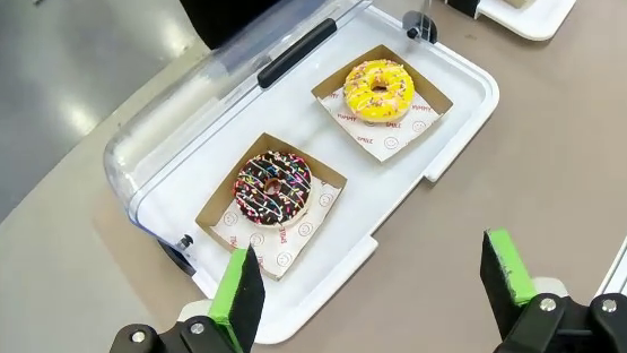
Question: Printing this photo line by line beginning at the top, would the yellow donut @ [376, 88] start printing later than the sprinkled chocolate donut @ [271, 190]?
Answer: No.

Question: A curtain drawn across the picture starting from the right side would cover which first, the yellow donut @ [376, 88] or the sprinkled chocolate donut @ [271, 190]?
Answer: The yellow donut.

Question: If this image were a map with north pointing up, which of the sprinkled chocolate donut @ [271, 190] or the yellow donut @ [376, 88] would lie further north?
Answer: The yellow donut.

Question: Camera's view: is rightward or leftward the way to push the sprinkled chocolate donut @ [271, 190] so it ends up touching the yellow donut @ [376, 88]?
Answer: Rightward.

